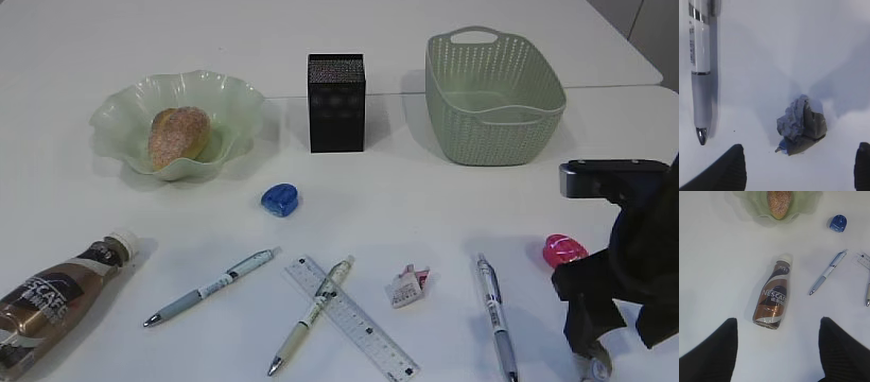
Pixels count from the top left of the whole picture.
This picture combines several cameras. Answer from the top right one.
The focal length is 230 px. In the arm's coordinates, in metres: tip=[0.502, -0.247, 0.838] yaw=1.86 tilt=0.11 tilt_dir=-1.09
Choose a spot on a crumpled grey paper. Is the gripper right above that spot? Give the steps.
Crumpled grey paper: at (800, 124)
Spot straight below the gripper: (801, 128)
Gap right in the image ≈ -0.001 m
Gap up in the image ≈ 0.000 m
Image right, in the arm's axes = (cos(yaw), sin(yaw)) = (cos(1.86), sin(1.86)) = (-0.285, 0.958)
Image up, in the arm's axes = (-sin(yaw), cos(yaw)) = (-0.958, -0.285)
Move = gap right * image right + gap up * image up = -0.001 * (-0.285, 0.958) + 0.000 * (-0.958, -0.285) = (0.000, -0.001) m
New position = tip + move = (0.502, -0.247) + (0.000, -0.001) = (0.502, -0.248) m
Distance to move = sqrt(0.000^2 + (-0.001)^2) = 0.001 m
Lined up (within 0.02 m)? 0.001 < 0.02, so yes
